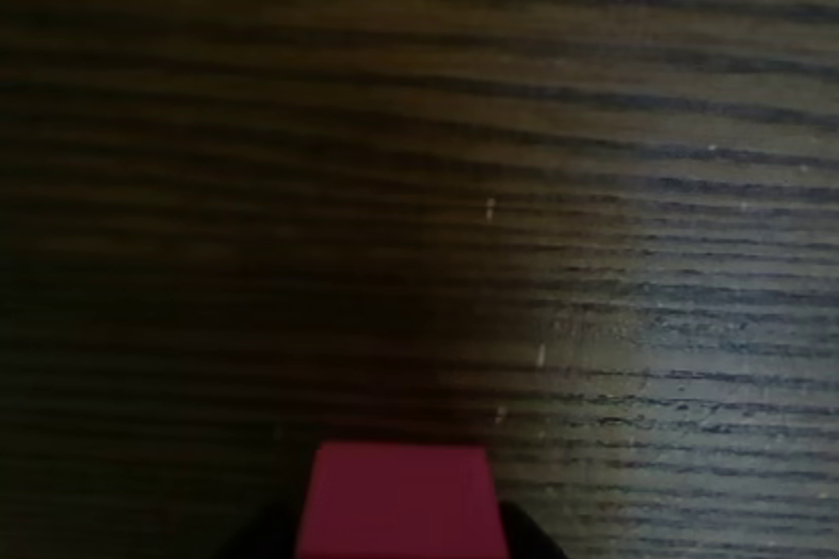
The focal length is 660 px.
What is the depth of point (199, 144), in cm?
9.2
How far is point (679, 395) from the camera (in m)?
0.100
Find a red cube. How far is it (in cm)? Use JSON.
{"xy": [404, 555], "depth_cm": 7.8}
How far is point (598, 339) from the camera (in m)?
0.098
